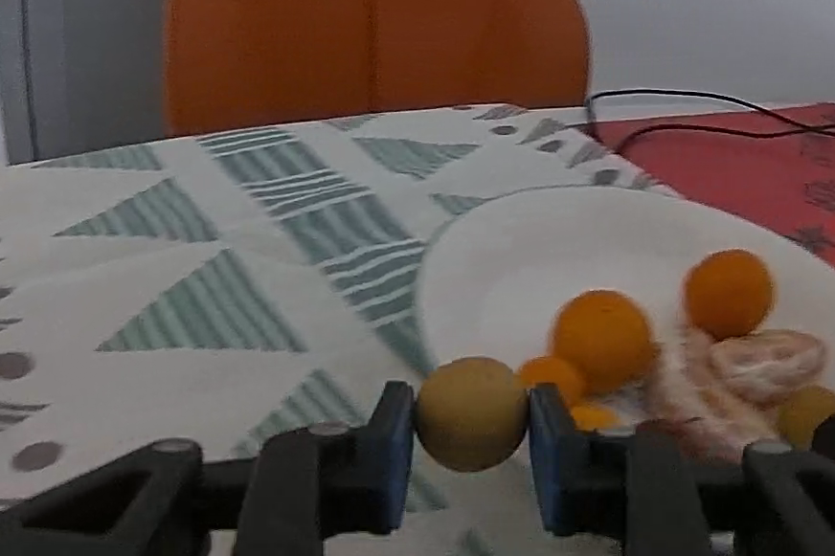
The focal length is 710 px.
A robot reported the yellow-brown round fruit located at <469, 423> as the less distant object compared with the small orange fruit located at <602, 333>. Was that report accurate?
yes

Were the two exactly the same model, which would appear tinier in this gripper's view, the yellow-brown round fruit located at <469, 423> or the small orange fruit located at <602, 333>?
the small orange fruit

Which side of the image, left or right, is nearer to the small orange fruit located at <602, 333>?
right

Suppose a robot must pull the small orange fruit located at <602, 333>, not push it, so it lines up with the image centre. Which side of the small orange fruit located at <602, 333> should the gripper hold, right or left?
left

